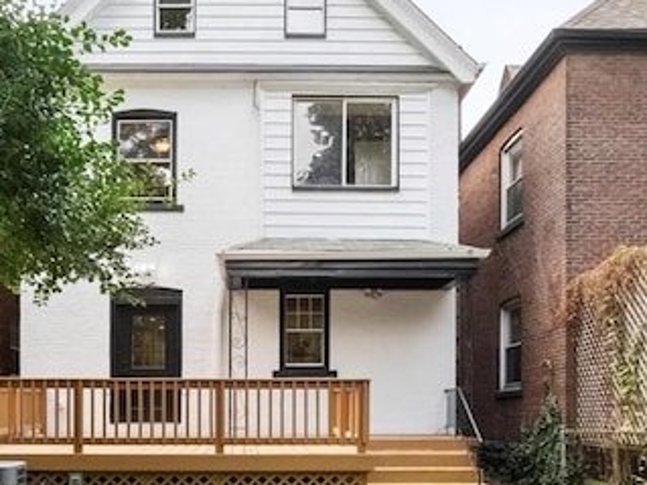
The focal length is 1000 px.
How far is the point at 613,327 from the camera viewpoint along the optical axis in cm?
1271

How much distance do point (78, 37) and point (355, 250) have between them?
787 cm

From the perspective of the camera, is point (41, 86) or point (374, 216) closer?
point (41, 86)

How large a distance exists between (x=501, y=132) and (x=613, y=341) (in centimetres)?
673

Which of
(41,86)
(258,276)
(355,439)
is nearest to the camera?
(41,86)

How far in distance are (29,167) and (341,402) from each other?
5.99m

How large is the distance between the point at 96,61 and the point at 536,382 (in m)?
8.21

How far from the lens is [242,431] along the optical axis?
12.7 m

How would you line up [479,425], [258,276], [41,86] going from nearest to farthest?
[41,86] < [258,276] < [479,425]

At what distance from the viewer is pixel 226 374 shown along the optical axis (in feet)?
46.5

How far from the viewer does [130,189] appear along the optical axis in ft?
22.0

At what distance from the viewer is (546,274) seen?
596 inches

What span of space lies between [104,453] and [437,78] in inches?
283

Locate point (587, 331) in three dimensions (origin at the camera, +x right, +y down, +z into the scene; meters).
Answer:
(3.55, 1.20, 13.77)

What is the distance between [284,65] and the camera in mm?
14266

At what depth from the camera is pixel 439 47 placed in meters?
14.4

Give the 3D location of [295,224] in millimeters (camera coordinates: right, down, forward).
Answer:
(-410, -265, 14304)

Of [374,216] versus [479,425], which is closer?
[374,216]

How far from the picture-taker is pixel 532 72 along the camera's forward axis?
611 inches

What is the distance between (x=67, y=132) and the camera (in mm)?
5872

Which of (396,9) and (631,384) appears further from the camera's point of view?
(396,9)

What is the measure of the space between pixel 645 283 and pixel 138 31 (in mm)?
7692

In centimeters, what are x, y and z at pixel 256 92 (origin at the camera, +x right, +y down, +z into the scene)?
(-97, -217, 1433)
